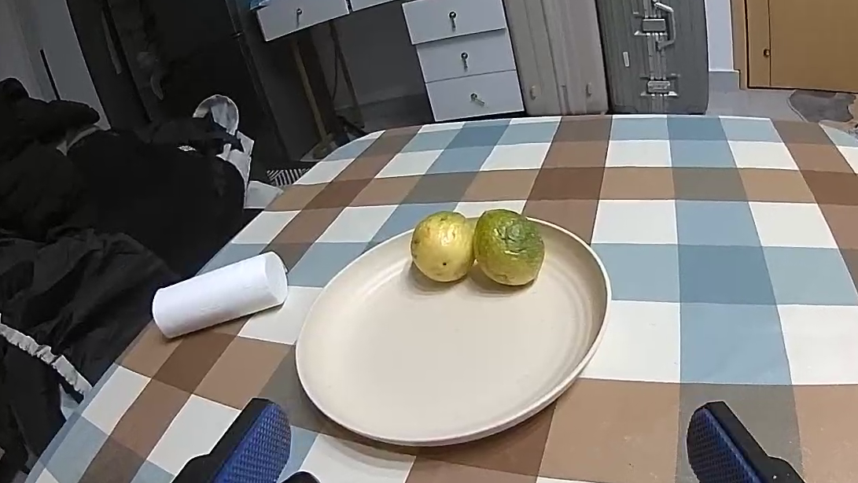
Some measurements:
**For this photo, is the cream plate or the yellow fruit closer to the camera?**
cream plate

**Measure the width of the yellow fruit from the image. (Unit: inches) Leave out the unit.**
1.6

